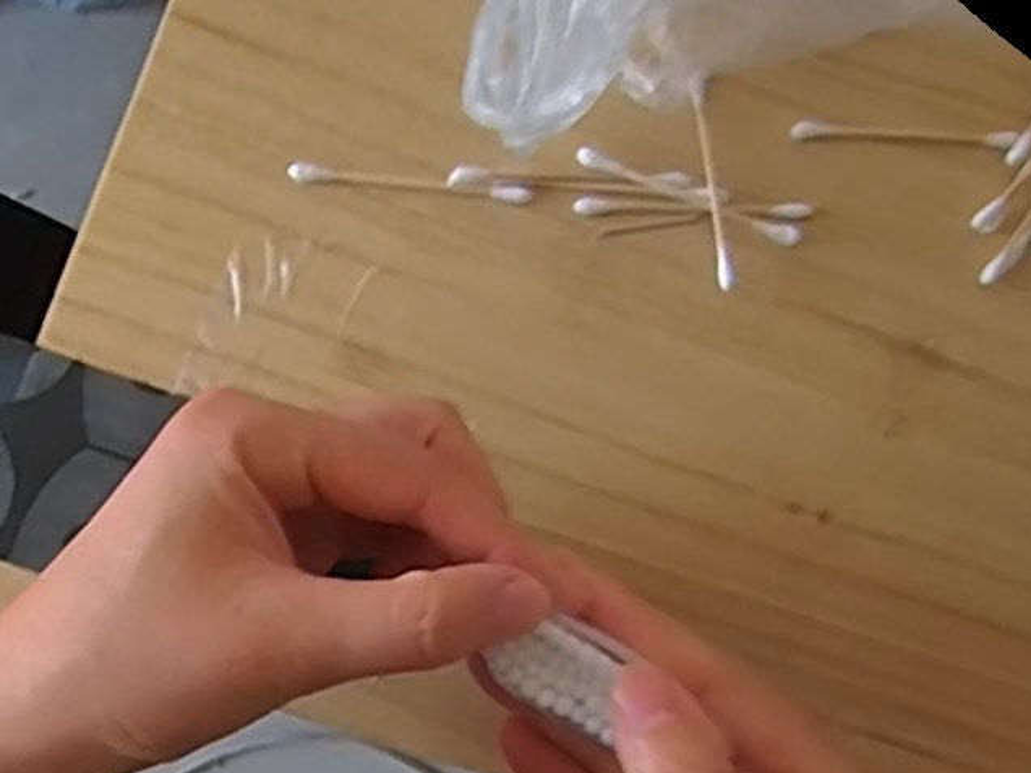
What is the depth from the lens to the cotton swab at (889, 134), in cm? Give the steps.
Edges: (789, 130), (1015, 141)
Physical size across the line of sight ≈ 7.0 cm
Apparent size = √((1015 − 789)² + (141 − 130)²) = 226 px
Focal length ≈ 1020 px
Distance from the camera = focal length × physical size ÷ apparent size = 1020 × 7.0 ÷ 226 = 31.6 cm
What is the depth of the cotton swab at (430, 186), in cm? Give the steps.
Edges: (286, 172), (533, 196)
Physical size across the line of sight ≈ 7.5 cm
Apparent size = √((533 − 286)² + (196 − 172)²) = 248 px
Distance from the camera = focal length × physical size ÷ apparent size = 1020 × 7.5 ÷ 248 = 30.8 cm
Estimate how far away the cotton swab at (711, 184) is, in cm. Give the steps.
Edges: (696, 76), (726, 290)
Physical size across the line of sight ≈ 6.6 cm
Apparent size = √((726 − 696)² + (290 − 76)²) = 216 px
Distance from the camera = focal length × physical size ÷ apparent size = 1020 × 6.6 ÷ 216 = 31.2 cm
